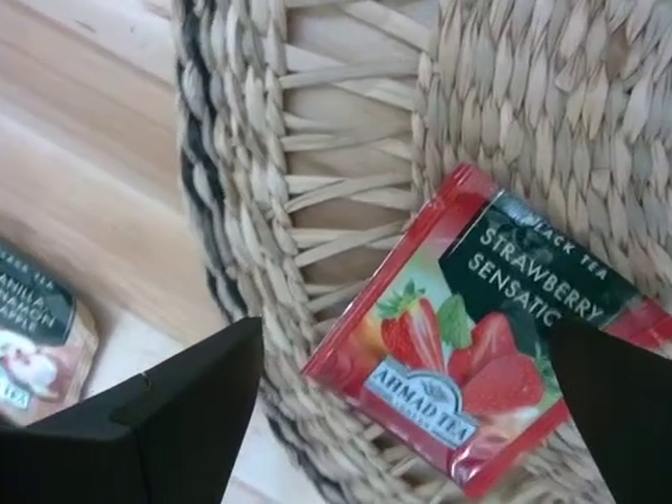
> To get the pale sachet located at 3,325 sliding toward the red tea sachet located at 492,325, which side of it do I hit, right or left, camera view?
Left.
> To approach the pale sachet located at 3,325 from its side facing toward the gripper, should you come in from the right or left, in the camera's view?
Right.
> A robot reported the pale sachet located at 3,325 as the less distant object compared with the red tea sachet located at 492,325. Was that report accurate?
No.
